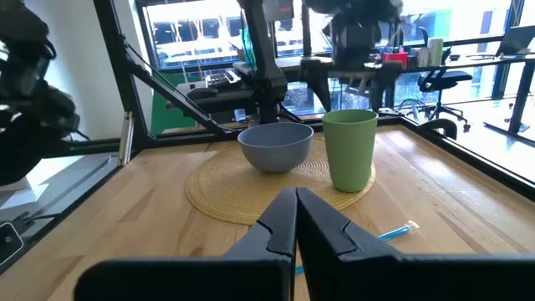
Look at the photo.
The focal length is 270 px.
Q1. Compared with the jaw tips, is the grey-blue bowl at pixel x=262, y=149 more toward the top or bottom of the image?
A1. Top.

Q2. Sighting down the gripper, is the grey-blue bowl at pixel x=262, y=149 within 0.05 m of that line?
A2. No.

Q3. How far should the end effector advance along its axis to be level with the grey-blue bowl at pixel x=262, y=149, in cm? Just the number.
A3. 34.1

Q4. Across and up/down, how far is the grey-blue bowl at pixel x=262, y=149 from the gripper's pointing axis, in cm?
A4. left 2.8 and down 10.4

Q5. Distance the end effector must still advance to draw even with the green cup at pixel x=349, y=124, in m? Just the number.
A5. 0.276

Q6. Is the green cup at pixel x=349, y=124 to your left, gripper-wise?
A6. No.

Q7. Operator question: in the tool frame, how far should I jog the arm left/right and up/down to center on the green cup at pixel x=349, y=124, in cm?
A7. right 9.8 and down 4.4

